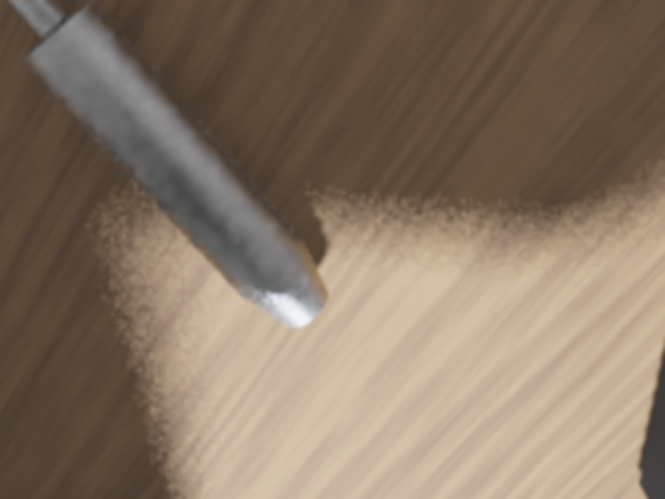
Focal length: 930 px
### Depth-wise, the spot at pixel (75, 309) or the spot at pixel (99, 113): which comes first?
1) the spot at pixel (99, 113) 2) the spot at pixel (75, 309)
1) the spot at pixel (99, 113)

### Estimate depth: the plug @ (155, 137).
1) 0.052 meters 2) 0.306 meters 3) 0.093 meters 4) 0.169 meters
3) 0.093 meters

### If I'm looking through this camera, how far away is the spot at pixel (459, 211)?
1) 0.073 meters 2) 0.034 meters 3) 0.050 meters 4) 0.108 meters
4) 0.108 meters

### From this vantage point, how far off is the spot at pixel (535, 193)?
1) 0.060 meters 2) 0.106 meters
2) 0.106 meters

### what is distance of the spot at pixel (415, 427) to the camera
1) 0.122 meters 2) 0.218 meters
1) 0.122 meters

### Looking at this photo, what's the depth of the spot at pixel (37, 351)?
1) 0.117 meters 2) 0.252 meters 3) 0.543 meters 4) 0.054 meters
1) 0.117 meters

